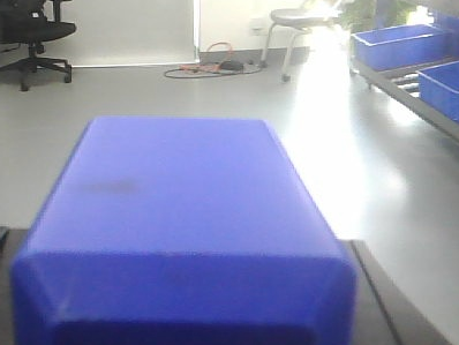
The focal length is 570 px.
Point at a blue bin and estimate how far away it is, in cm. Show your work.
Location: (181, 272)
Edge pixels: (12, 284), (354, 284)
Size in the image = 354 - 12 = 342 px
Actual size: about 4.2 cm
Distance from the camera = focal length * actual size / size in the image = 570 * 4.2 / 342 = 7.0 cm
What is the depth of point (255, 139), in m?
0.110
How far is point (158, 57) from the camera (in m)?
4.401
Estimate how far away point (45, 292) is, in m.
0.069
